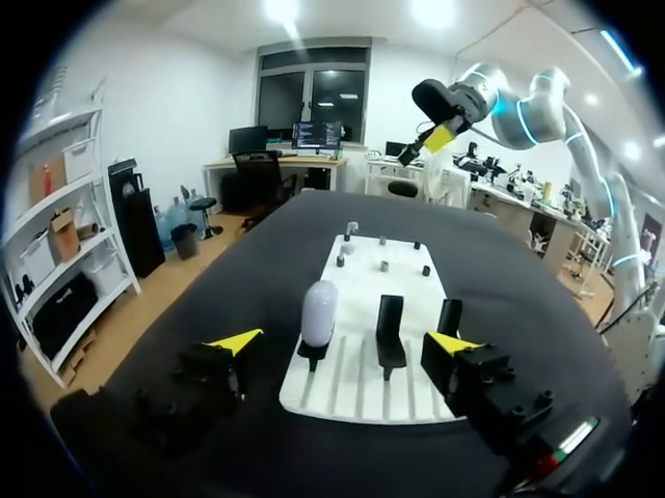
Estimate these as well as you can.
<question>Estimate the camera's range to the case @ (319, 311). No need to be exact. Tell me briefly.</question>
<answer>The range from the camera to the case @ (319, 311) is 15 cm.</answer>
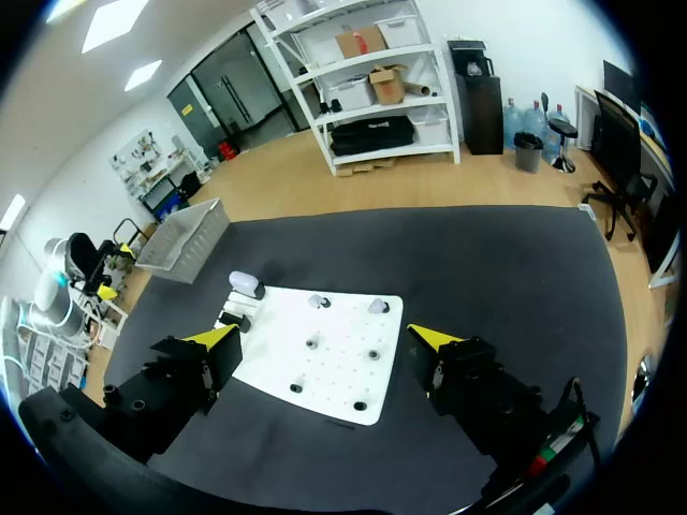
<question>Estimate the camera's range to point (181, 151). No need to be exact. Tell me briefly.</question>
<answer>The range from the camera to point (181, 151) is 368 cm.</answer>
